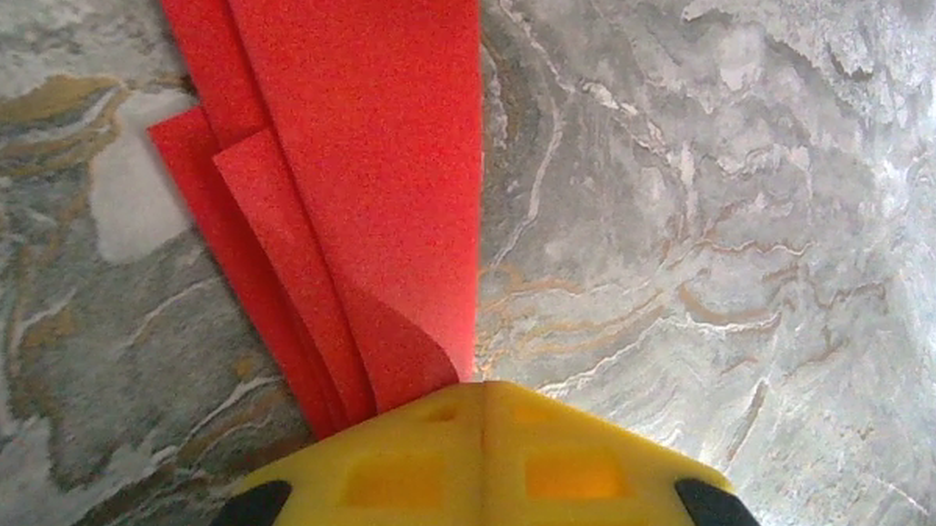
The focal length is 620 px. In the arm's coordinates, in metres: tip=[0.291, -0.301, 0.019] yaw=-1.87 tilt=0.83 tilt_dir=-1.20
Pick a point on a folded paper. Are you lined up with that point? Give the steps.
Folded paper: pixel (339, 78)
Spot straight below the gripper: (460, 411)
Error right in the image ≈ -0.025 m
Error up in the image ≈ 0.048 m
Image right, in the arm's axes = (cos(yaw), sin(yaw)) = (cos(-1.87), sin(-1.87)) = (-0.295, -0.956)
Image up, in the arm's axes = (-sin(yaw), cos(yaw)) = (0.956, -0.295)
Move = error right × image right + error up × image up = -0.025 × (-0.295, -0.956) + 0.048 × (0.956, -0.295) = (0.053, 0.010) m
New position = tip + move = (0.291, -0.301) + (0.053, 0.010) = (0.344, -0.291) m
Distance to move = √(0.053² + 0.010²) = 0.054 m
Lined up (within 0.02 m)? 0.054 ≥ 0.02, so no
